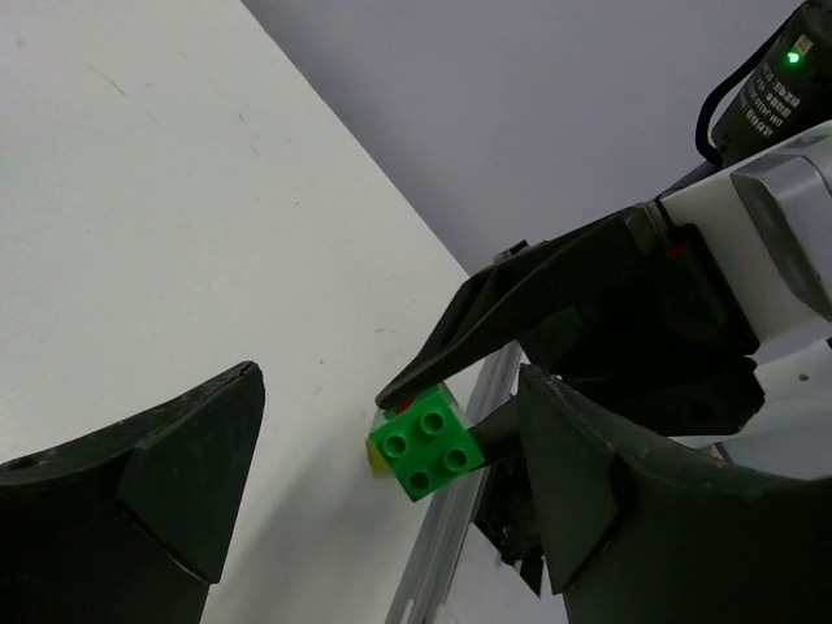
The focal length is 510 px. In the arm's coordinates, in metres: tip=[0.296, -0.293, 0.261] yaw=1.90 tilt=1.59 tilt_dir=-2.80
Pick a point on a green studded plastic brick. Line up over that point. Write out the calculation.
Green studded plastic brick: pixel (423, 441)
Going straight down, the gripper lands at: (97, 550)
Error right in the image ≈ 0.042 m
Error up in the image ≈ 0.003 m
Image right, in the arm's axes = (cos(yaw), sin(yaw)) = (cos(1.90), sin(1.90)) = (-0.323, 0.946)
Image up, in the arm's axes = (-sin(yaw), cos(yaw)) = (-0.946, -0.323)
Move = error right × image right + error up × image up = 0.042 × (-0.323, 0.946) + 0.003 × (-0.946, -0.323) = (-0.016, 0.039) m
New position = tip + move = (0.296, -0.293) + (-0.016, 0.039) = (0.280, -0.254) m
Length of the move = √((-0.016)² + 0.039²) = 0.042 m
Lined up before moving (within 0.02 m)? 0.042 ≥ 0.02, so no
